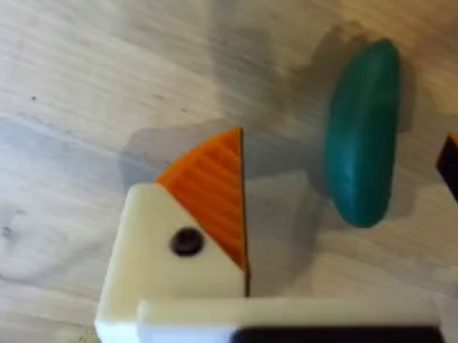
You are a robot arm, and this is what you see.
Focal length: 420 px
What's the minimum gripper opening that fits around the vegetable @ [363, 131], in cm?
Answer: Maybe 3.1 cm.
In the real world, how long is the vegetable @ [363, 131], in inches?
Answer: It's 3.2 in long.
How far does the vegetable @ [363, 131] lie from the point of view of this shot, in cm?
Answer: Maybe 18.5 cm.
